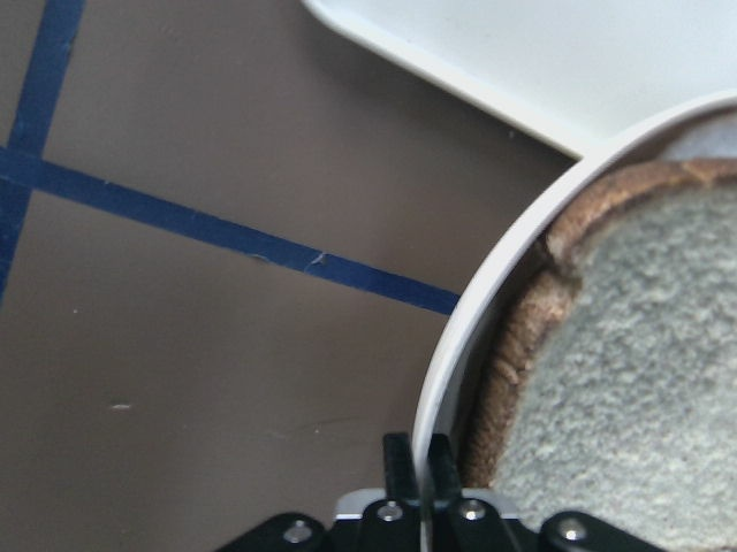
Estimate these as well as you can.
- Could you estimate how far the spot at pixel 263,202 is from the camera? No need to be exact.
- 21 centimeters from the camera.
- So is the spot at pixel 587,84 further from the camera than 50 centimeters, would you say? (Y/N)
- N
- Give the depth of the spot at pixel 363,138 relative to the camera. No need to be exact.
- Roughly 21 centimeters from the viewpoint.
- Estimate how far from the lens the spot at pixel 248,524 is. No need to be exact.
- That's 26 centimeters.
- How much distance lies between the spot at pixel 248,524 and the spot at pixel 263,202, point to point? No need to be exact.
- Close to 16 centimeters.
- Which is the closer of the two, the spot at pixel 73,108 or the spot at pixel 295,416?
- The spot at pixel 73,108, by the look of it.
